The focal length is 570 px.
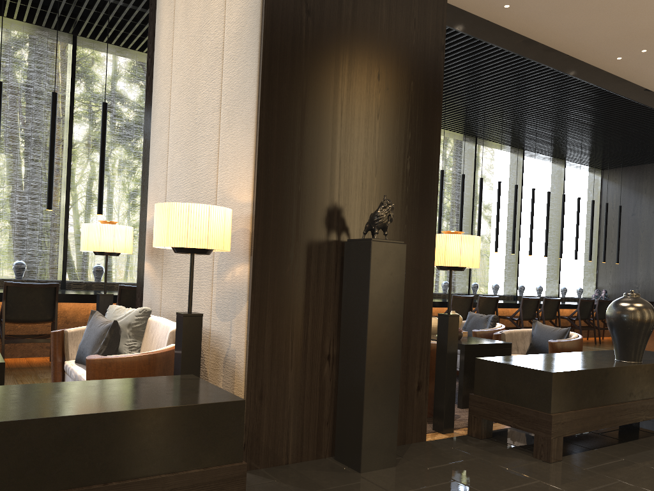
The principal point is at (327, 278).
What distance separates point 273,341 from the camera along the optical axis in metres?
2.93

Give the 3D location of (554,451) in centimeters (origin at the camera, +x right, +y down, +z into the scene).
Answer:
(130, 99, 323)

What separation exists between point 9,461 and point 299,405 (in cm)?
154

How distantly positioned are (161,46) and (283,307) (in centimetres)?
261

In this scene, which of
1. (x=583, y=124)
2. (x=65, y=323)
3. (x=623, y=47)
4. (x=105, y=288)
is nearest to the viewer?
(x=105, y=288)

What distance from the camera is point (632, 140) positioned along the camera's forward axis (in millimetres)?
11094

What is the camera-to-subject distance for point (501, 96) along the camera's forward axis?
8780 mm

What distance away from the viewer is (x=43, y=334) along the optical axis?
18.8 ft

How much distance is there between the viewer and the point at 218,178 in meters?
3.33

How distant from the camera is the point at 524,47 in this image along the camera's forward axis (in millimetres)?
7211

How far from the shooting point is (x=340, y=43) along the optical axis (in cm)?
311

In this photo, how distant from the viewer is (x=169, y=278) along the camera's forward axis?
4.00 metres

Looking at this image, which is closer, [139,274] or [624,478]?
[624,478]

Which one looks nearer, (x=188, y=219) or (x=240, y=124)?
(x=188, y=219)

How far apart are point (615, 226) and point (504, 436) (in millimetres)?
11615

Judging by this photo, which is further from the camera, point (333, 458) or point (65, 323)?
point (65, 323)

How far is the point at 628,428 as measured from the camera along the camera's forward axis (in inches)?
162

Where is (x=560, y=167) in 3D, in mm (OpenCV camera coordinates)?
(5414, -2592, 13114)

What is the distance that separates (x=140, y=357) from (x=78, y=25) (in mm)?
6085

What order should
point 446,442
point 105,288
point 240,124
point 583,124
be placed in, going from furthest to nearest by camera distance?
point 583,124 > point 105,288 > point 446,442 > point 240,124

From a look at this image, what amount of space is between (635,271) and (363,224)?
12.1 meters

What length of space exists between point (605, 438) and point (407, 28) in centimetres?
296

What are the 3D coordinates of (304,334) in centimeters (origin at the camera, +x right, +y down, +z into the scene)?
(-12, 30, 304)
